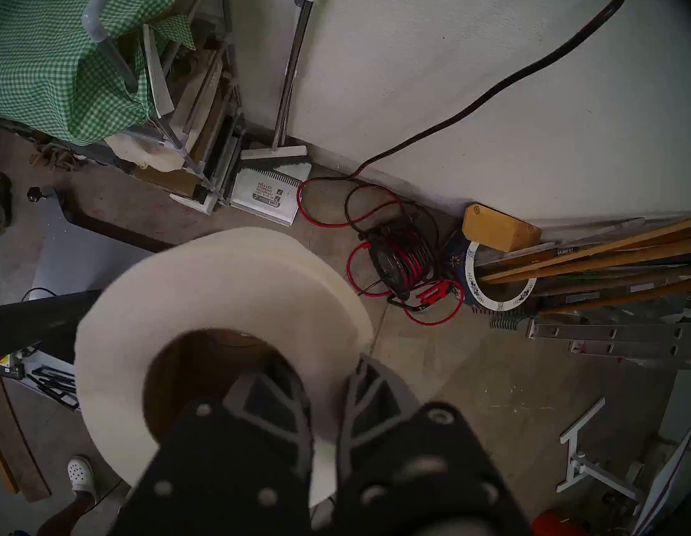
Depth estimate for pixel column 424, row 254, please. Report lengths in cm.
116.3 centimetres
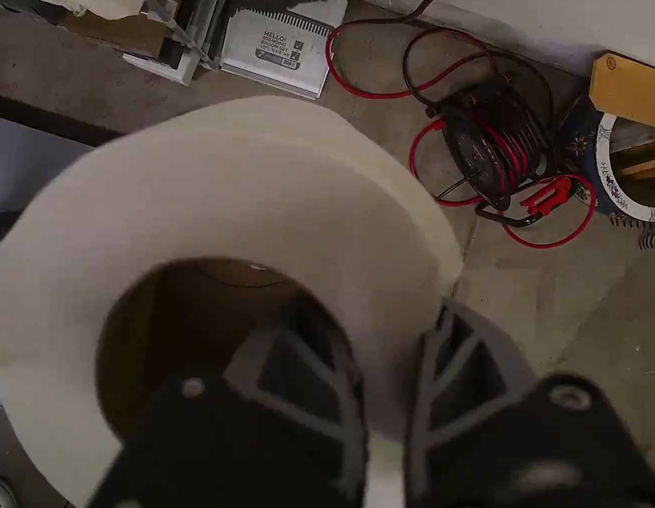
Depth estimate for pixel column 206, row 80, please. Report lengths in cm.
121.0 centimetres
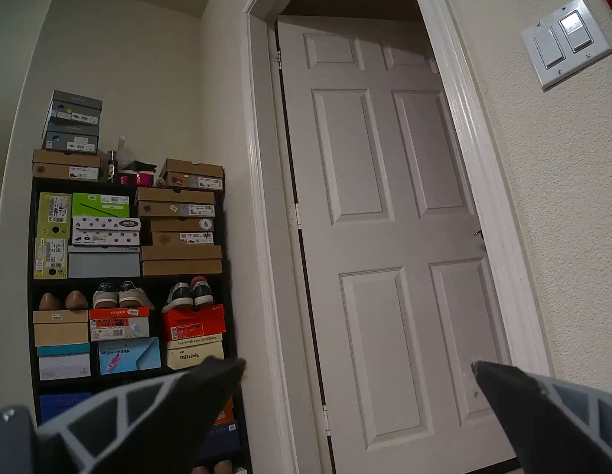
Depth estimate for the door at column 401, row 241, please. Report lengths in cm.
132.4 centimetres
